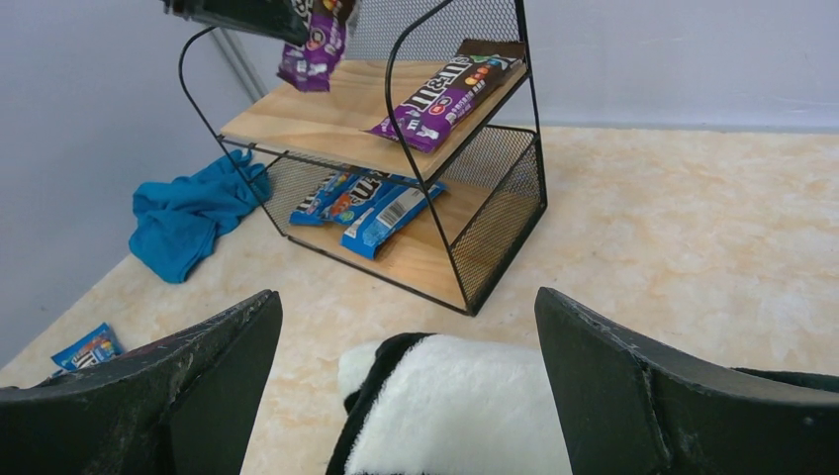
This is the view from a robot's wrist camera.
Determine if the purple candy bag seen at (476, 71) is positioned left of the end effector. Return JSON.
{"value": false}
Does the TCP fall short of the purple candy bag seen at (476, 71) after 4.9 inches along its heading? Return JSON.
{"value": true}
